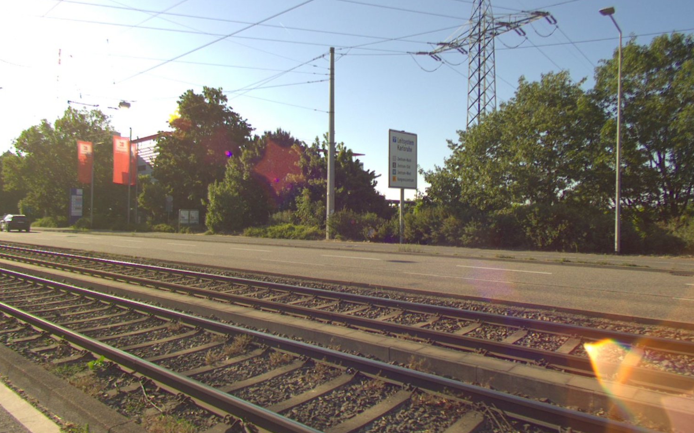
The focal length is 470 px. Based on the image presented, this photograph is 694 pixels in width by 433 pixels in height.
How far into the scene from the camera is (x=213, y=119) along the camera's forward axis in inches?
1823

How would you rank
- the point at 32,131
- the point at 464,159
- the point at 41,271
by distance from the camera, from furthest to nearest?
the point at 32,131
the point at 464,159
the point at 41,271

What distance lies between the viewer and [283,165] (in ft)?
126

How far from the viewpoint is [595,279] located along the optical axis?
11.9 m

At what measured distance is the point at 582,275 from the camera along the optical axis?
42.1ft

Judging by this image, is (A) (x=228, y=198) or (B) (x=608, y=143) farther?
(A) (x=228, y=198)

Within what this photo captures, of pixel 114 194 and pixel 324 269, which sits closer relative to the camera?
pixel 324 269

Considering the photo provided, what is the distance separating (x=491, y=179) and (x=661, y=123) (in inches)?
316

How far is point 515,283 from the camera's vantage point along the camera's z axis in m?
10.8

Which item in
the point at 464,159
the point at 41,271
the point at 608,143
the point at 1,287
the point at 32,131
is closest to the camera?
the point at 1,287

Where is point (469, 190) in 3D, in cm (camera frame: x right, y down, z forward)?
(751, -156, 2909)

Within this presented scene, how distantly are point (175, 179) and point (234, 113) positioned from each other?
29.4ft

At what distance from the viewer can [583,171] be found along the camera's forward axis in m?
23.9

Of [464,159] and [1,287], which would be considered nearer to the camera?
[1,287]

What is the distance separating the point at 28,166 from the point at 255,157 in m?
31.7

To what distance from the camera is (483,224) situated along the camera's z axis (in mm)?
21614

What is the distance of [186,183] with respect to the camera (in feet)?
140

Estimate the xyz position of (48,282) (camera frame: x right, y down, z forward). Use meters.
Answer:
(-6.66, 1.43, 10.13)

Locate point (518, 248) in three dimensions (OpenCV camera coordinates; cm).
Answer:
(753, 137, 2098)

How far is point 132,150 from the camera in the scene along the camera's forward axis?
49429 millimetres

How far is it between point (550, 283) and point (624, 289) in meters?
1.38

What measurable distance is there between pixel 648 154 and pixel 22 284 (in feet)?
85.7

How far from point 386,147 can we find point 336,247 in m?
5.57
